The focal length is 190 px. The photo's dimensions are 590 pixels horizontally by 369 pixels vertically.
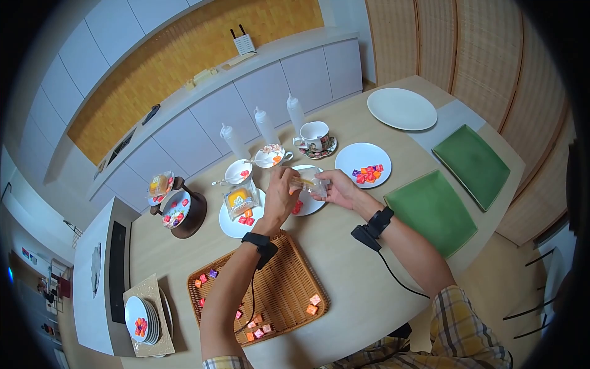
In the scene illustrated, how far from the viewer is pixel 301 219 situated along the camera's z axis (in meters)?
0.524

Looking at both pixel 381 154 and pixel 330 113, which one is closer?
pixel 381 154

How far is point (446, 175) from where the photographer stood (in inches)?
17.53

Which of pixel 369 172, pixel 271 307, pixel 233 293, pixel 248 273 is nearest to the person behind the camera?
pixel 233 293

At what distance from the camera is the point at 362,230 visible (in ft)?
1.212

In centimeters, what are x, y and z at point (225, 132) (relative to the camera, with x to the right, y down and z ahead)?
(-23.4, -17.6, 60.2)

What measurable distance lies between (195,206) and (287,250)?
1.283ft

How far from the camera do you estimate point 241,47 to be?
5.109ft

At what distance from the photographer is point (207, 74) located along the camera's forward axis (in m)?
1.460

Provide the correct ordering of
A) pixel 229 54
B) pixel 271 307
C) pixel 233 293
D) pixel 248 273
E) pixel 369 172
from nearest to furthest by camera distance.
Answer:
pixel 233 293
pixel 248 273
pixel 271 307
pixel 369 172
pixel 229 54

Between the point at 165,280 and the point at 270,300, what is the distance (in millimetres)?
492

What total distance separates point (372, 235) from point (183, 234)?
2.033 feet

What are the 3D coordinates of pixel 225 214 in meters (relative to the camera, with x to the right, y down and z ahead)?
(-0.218, 0.095, 0.569)

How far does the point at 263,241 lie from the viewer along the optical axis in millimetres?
354

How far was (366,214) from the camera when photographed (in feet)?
1.197

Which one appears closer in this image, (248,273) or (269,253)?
(248,273)

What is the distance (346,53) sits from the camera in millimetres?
1557

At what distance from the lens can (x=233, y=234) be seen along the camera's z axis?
53.2 cm

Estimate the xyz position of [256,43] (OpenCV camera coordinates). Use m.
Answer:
(-0.418, -1.586, 1.679)

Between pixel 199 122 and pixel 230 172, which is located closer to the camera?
pixel 230 172

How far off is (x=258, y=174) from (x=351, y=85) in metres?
1.718

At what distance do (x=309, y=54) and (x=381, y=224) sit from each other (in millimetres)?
1741

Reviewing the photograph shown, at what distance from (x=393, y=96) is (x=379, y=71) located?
1.330m
